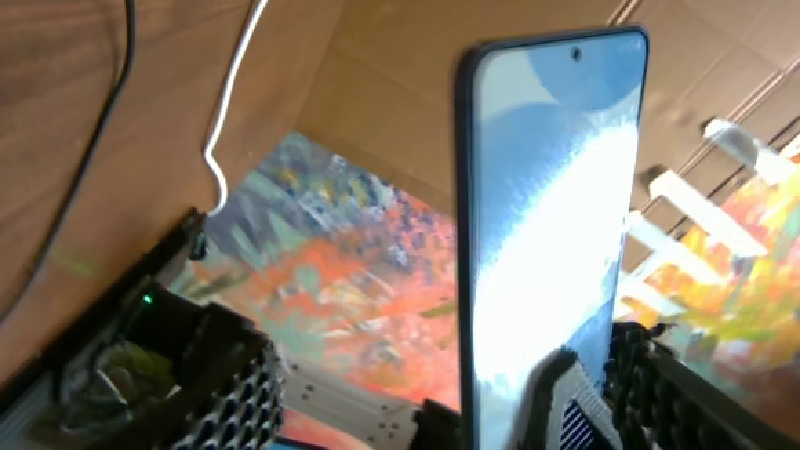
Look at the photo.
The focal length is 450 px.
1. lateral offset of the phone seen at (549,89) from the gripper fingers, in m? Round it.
0.03 metres to the right.
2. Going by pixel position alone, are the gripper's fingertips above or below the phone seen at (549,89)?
Below.
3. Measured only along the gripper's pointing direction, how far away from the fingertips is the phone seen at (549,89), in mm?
46 millimetres.
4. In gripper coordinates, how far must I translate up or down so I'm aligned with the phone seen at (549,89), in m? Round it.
0.05 metres up.
